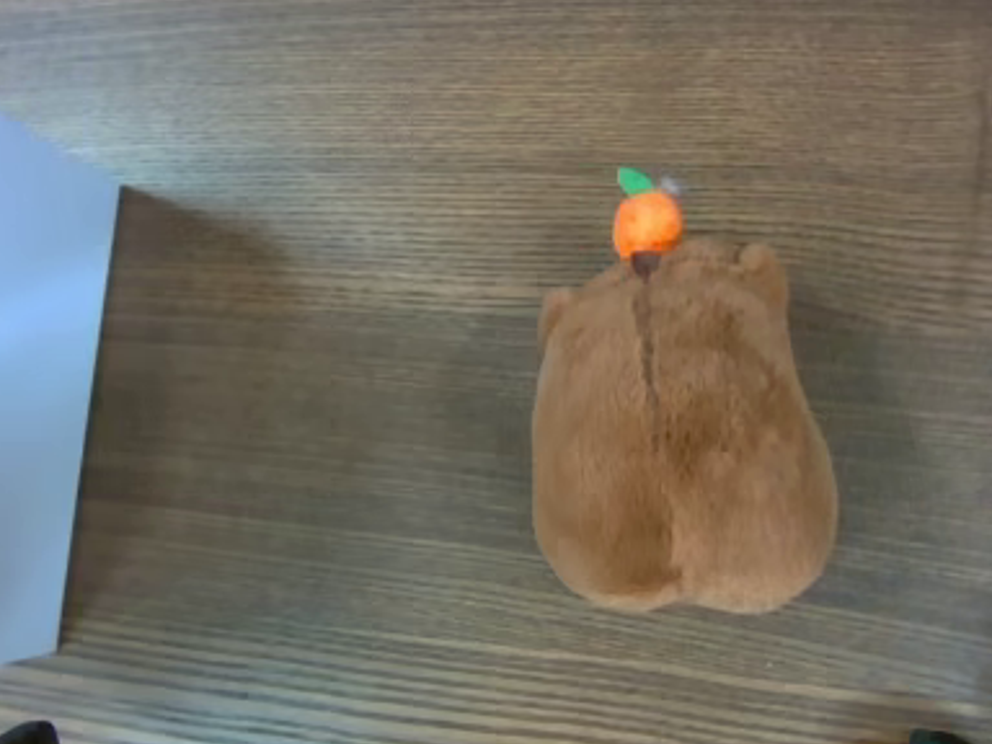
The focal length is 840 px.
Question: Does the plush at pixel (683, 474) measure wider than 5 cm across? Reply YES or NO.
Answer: YES

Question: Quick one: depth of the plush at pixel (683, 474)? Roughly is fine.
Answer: roughly 8 in

